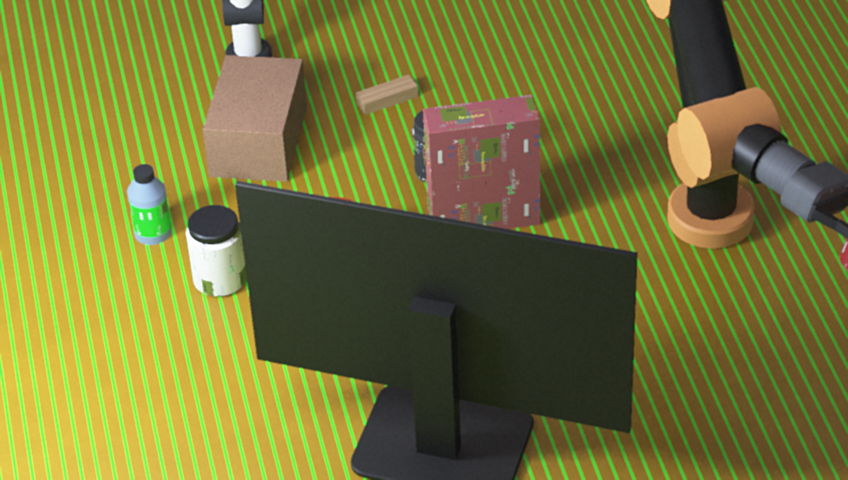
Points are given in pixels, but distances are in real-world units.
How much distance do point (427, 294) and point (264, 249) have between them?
218 mm

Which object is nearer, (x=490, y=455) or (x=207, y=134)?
(x=490, y=455)

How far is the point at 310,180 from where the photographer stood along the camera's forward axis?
11.407ft

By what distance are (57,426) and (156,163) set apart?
0.549 m

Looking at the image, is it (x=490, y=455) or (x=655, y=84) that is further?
(x=655, y=84)

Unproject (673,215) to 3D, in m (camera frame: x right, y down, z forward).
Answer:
(0.366, -0.036, 3.341)

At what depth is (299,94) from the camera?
11.583 feet

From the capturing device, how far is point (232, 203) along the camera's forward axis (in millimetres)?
3445

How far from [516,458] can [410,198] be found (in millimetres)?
552

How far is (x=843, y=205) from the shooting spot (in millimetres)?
2911

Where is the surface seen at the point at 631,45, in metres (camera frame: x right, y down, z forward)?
(0.335, -0.314, 3.686)

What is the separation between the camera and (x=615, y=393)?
2900 mm

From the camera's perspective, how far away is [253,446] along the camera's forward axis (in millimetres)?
3087

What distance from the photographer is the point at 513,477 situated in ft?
9.901

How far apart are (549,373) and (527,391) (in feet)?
0.168

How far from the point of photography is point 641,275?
3.299 meters

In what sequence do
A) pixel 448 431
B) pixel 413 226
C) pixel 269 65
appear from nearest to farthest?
1. pixel 413 226
2. pixel 448 431
3. pixel 269 65

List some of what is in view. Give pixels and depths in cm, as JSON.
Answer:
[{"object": "box", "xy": [255, 118], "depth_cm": 343.8}]
